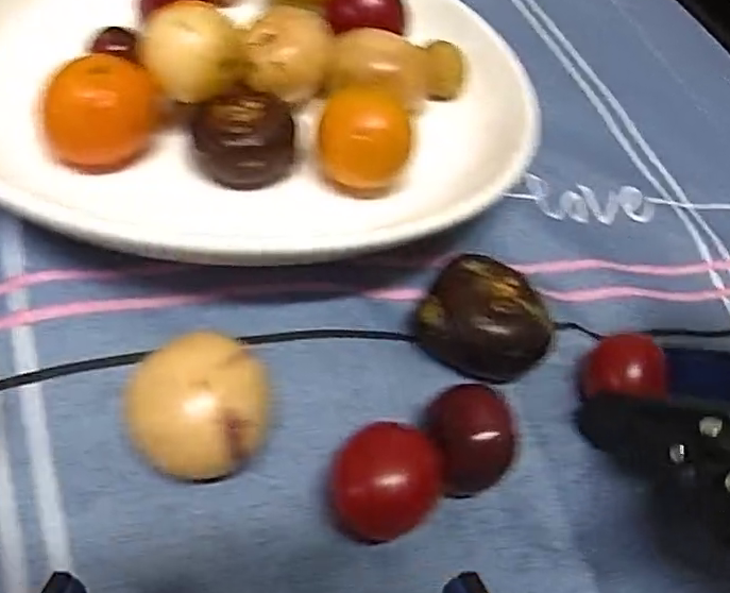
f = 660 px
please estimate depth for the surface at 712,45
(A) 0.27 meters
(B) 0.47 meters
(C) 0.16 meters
B
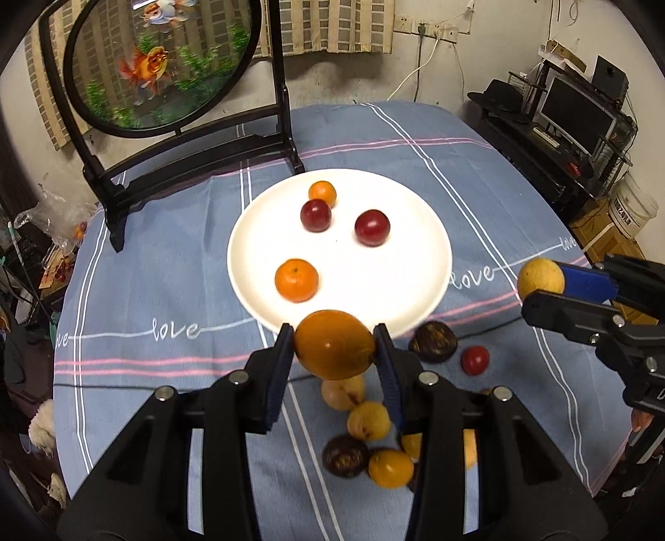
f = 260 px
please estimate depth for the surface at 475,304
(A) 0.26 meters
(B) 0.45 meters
A
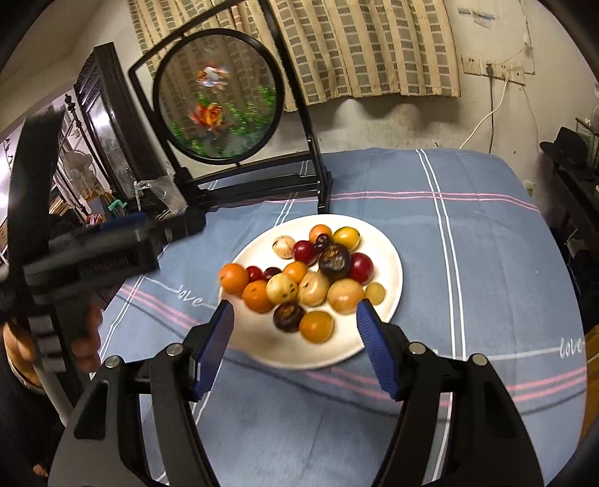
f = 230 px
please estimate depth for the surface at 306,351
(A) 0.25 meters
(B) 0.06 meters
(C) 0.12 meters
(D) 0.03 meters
A
